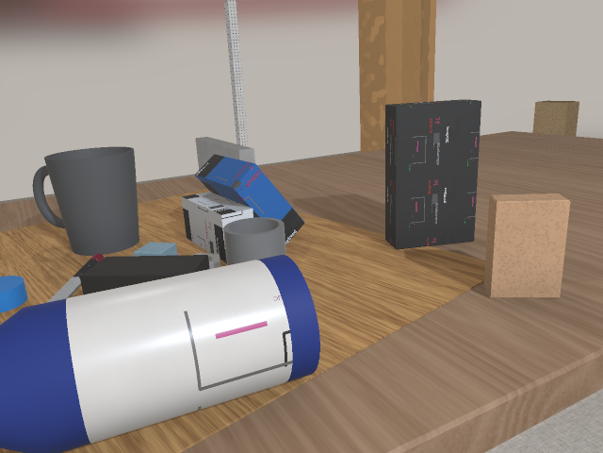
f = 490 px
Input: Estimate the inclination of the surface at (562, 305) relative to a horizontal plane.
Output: About 0 degrees
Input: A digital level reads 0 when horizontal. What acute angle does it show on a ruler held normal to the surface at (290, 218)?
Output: About 0 degrees
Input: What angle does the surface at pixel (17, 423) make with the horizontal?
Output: About 90 degrees
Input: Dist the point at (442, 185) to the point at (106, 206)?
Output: About 12.4 inches
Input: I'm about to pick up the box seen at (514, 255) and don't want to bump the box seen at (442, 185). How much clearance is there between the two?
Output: About 3.7 inches
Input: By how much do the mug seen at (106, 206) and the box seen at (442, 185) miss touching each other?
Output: About 9.7 inches
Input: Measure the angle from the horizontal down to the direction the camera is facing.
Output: About 17 degrees
